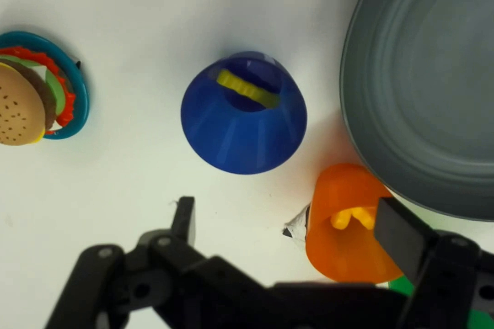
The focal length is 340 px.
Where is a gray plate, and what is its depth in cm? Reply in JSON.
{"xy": [426, 76], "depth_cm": 24.7}
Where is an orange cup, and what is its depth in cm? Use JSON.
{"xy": [346, 255], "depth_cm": 26.8}
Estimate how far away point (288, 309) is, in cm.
7.6
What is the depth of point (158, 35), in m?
0.267
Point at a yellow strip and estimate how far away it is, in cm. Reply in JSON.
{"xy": [267, 98], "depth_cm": 25.6}
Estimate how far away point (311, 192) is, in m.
0.320
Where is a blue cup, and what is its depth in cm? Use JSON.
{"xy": [243, 105], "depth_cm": 27.6}
